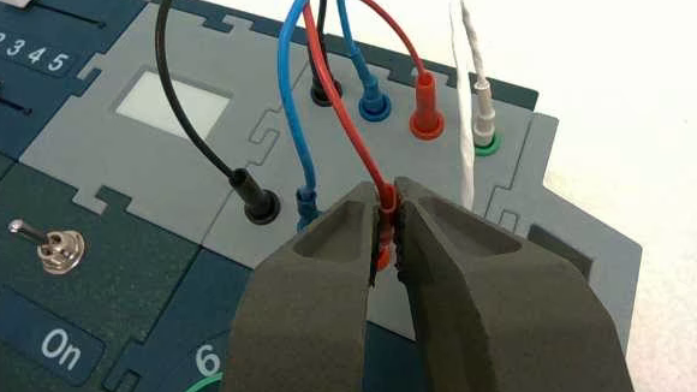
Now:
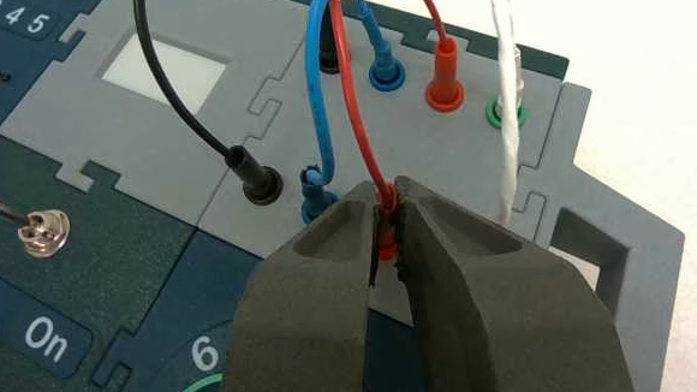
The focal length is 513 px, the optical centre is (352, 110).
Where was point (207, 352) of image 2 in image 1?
[209, 359]
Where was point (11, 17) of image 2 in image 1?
[33, 57]
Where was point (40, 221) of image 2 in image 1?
[57, 240]
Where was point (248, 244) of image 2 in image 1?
[248, 260]
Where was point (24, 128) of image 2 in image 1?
[43, 157]
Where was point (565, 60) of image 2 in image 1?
[535, 93]
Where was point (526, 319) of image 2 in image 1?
on the gripper
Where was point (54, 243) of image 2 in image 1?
[70, 261]
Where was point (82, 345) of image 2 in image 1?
[94, 354]
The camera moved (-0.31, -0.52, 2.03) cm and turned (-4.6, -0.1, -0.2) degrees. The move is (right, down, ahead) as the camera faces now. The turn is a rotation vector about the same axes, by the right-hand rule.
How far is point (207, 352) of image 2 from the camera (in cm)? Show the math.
Same point in image 1: (209, 359)
Lens distortion: small
Corrected for the turn = (209, 359) rotated by (4.6, 0.1, 0.2) degrees = (214, 309)
Shift in y = 309 - 352 = -43 px
Pixels from centre = 309 - 110 = 199 px
Depth = (focal length × move down - pixels from centre × move ahead) / shift = (513 × (-0.52) - 199 × 2.03) / (-43) = (-266.76 - 403.97) / (-43) = -670.73 / (-43) = 15.6 cm
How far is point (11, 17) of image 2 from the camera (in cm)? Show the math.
Same point in image 1: (33, 57)
Lens distortion: small
Corrected for the turn = (33, 57) rotated by (4.6, 0.1, 0.2) degrees = (31, 14)
Shift in x = 31 - 11 = 20 px
Pixels from centre = 31 - 352 = -321 px
Depth = (focal length × move right - pixels from centre × move ahead) / shift = (513 × (-0.31) - (-321) × 2.03) / 20 = (-159.03 - (-651.63)) / 20 = 492.6 / 20 = 24.6 cm
